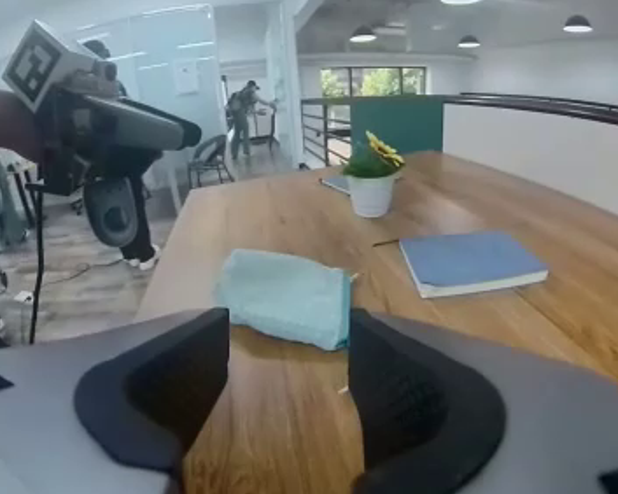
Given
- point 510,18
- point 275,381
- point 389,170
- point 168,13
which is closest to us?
point 275,381

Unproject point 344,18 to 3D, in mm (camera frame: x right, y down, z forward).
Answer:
(723, -4065, 3628)

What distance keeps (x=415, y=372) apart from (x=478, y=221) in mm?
551

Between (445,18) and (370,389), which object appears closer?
(370,389)

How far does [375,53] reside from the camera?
4119 millimetres

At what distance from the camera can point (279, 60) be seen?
2.972 meters

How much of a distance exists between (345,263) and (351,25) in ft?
17.181

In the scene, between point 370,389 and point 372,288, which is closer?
point 370,389

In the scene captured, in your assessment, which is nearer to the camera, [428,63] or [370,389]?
[370,389]

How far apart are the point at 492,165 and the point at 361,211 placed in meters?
0.585

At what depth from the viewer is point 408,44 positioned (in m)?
4.051

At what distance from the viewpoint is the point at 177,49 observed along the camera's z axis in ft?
8.031

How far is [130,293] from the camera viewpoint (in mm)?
1502

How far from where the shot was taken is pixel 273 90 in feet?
11.012

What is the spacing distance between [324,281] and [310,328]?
0.080 meters

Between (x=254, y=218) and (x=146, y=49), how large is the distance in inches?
136.29

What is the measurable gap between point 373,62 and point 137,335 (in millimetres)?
5605

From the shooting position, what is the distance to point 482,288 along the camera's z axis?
0.353 metres

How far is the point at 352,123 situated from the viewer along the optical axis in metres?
1.474

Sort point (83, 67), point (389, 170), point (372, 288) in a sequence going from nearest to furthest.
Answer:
1. point (83, 67)
2. point (372, 288)
3. point (389, 170)

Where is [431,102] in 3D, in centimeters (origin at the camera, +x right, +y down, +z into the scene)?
(55.6, -60.8, 99.3)

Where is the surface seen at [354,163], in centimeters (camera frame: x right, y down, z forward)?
(9.9, -17.3, 53.6)

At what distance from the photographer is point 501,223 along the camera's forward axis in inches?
19.36
